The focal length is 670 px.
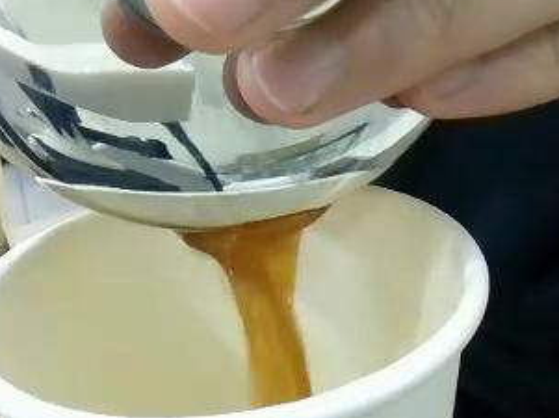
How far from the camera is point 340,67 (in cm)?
8.6

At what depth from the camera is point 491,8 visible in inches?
3.22

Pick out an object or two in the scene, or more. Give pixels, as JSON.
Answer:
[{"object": "brown stream", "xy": [262, 313]}]

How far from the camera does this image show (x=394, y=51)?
0.085 metres

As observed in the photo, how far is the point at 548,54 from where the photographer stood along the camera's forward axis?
93 millimetres

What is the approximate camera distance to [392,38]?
3.32 inches
